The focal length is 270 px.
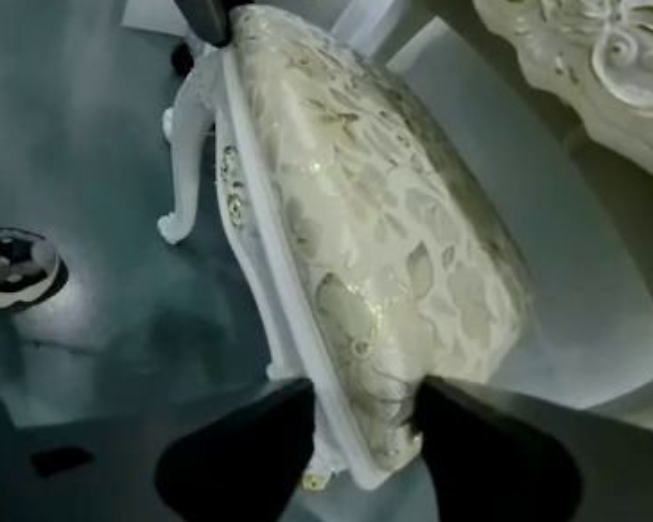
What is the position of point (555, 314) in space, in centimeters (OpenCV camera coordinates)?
(43.1, 11.3, 40.5)

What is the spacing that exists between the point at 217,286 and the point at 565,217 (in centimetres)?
65.6

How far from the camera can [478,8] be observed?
0.105 m

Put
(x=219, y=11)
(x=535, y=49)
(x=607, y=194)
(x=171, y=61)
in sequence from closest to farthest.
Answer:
(x=535, y=49) → (x=219, y=11) → (x=607, y=194) → (x=171, y=61)

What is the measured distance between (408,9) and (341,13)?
222 mm

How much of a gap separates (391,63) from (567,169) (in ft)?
1.649

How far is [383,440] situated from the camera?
0.089m

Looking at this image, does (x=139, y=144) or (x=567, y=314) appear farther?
(x=139, y=144)

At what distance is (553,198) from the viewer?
0.375m

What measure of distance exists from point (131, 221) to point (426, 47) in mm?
737

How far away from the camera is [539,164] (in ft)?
1.252

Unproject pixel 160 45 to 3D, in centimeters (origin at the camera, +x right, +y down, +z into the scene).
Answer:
(-58.1, -68.9, 69.4)

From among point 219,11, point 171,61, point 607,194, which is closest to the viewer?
point 219,11

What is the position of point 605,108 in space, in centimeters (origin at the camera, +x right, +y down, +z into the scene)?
(12.1, -6.7, 7.0)

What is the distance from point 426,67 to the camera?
0.514 meters

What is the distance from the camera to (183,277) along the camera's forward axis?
0.485 metres

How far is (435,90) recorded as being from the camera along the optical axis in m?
0.512

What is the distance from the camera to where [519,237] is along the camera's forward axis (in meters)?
0.441

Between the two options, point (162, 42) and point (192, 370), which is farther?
point (162, 42)

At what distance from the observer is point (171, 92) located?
2.109 ft

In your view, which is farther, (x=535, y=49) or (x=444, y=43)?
(x=444, y=43)

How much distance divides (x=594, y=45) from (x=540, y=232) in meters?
0.446

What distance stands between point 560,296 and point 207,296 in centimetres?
66.0
